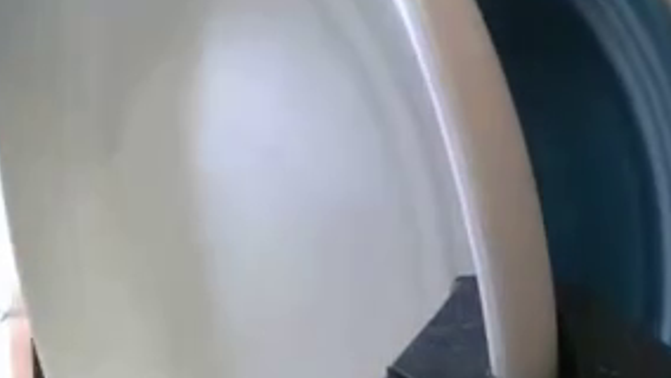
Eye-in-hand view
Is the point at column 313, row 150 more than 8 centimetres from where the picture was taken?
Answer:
Yes
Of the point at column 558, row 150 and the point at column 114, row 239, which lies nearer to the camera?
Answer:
point at column 558, row 150
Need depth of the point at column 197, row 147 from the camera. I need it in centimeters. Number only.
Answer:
19.1
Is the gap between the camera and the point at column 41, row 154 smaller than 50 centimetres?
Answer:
Yes
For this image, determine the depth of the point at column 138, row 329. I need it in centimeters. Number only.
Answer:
21.4
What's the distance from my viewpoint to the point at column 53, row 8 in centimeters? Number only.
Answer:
20.7
